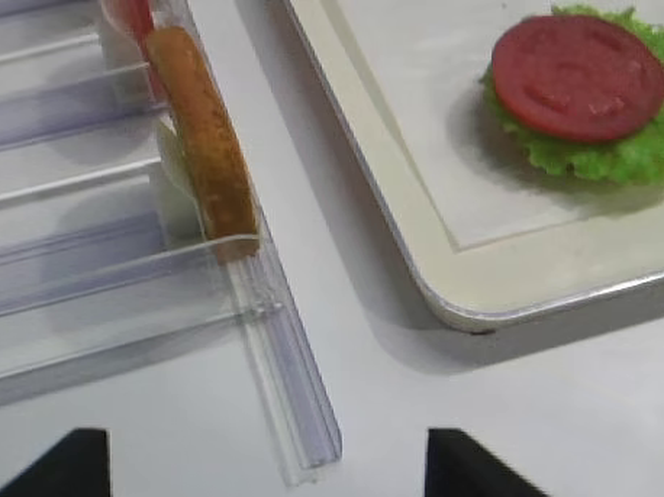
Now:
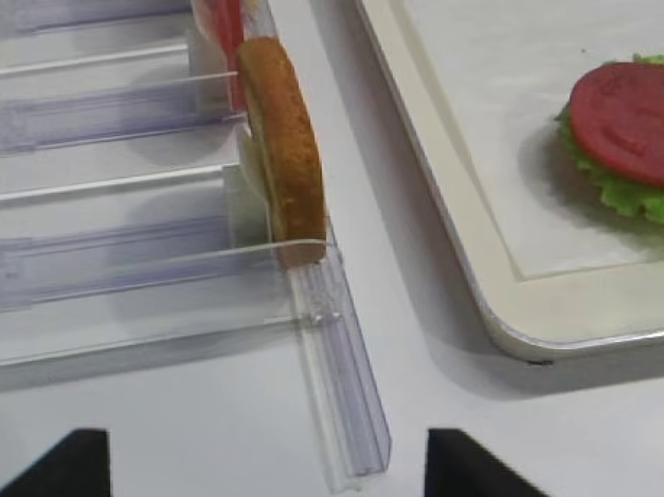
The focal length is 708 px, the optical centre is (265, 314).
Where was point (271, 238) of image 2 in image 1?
[204, 234]
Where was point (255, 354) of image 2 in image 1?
[201, 354]
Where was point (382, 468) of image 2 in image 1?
[335, 457]
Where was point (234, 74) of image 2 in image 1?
[147, 65]
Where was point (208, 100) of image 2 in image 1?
[128, 91]
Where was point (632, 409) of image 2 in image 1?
[574, 369]
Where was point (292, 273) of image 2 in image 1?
[230, 266]
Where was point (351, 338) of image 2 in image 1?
[295, 327]
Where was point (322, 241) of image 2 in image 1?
[253, 235]
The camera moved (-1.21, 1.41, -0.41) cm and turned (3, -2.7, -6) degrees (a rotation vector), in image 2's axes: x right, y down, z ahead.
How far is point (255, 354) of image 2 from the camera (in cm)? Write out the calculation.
In image 1: (201, 354)
Lens distortion: small
Without the rotation = (201, 354) rotated by (-3, 2.7, 6) degrees = (229, 386)
Parallax in y = 386 - 354 = 32 px
Pixels from centre = 386 - 314 = 72 px
Depth = (focal length · move down - pixels from centre · move ahead) / parallax = (708 · 1.41 - 72 · (-0.41)) / 32 = (998.28 - (-29.52)) / 32 = 1027.8 / 32 = 32.1 cm
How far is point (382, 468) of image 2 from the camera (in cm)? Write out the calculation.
In image 1: (335, 457)
Lens distortion: small
Without the rotation = (335, 457) rotated by (-3, 2.7, 6) degrees = (352, 505)
Parallax in y = 505 - 468 = 37 px
Pixels from centre = 505 - 314 = 191 px
Depth = (focal length · move down - pixels from centre · move ahead) / parallax = (708 · 1.41 - 191 · (-0.41)) / 37 = (998.28 - (-78.31)) / 37 = 1076.59 / 37 = 29.1 cm
